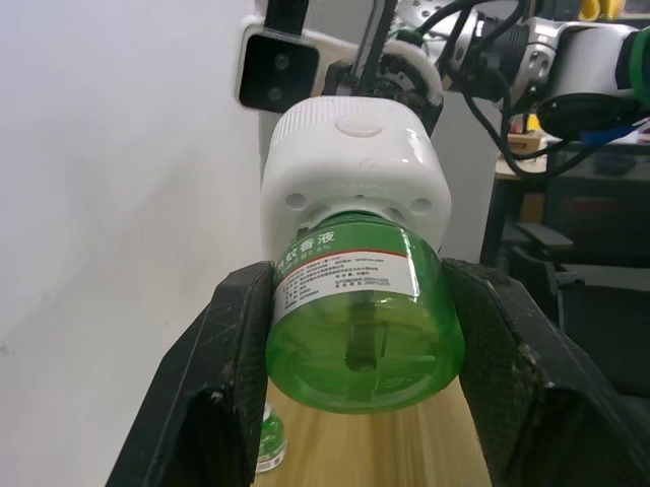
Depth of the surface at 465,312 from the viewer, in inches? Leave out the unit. 3.2
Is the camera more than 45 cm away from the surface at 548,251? yes
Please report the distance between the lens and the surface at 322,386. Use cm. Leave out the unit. 8.6
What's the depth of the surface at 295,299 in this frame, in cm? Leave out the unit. 7.8
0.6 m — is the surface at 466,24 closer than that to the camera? yes
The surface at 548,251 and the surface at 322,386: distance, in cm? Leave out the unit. 96.6
